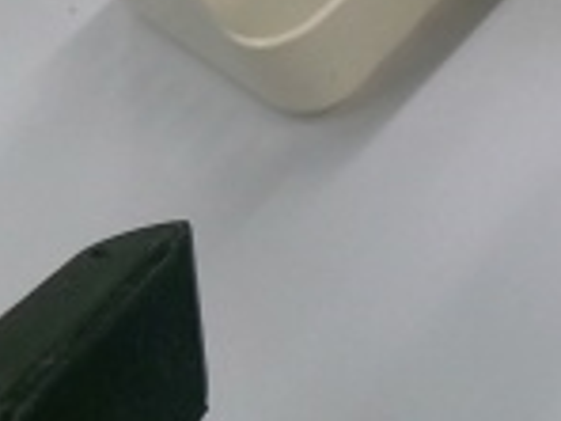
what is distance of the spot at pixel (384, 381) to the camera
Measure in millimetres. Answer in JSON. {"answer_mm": 241}
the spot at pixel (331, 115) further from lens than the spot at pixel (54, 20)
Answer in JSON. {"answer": false}
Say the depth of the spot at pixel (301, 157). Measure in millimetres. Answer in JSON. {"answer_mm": 291}
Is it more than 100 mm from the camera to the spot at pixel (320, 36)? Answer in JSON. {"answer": true}
